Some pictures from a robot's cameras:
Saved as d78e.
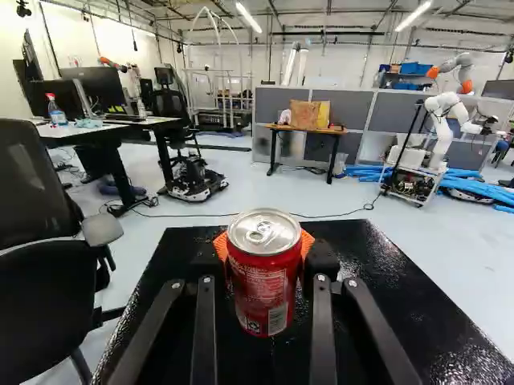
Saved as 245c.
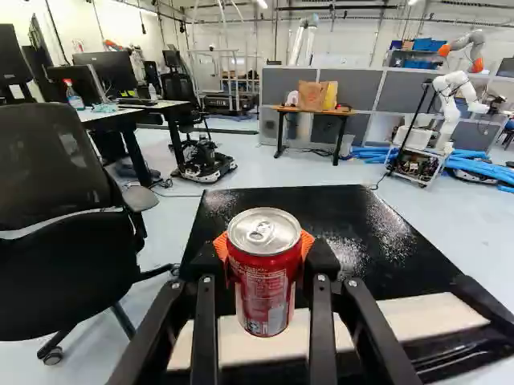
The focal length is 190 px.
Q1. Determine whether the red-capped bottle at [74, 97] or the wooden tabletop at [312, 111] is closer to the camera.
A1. red-capped bottle

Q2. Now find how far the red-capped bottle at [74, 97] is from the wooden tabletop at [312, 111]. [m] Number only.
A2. 2.35

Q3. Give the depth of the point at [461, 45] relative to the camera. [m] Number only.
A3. 2.41

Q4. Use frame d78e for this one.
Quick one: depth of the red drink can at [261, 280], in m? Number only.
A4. 0.14

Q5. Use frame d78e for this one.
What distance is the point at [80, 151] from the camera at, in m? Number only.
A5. 2.36

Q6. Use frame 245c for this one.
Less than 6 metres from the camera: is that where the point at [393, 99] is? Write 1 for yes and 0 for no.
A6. 1

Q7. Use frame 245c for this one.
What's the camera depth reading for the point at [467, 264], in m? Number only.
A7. 1.33

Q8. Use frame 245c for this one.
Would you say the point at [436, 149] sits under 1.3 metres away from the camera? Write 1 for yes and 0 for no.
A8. 0

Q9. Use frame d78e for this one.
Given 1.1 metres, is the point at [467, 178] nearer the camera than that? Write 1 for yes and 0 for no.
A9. 0

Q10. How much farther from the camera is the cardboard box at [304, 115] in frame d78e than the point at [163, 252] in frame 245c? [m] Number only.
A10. 0.93

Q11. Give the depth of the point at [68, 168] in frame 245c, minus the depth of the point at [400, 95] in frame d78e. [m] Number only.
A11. -1.78

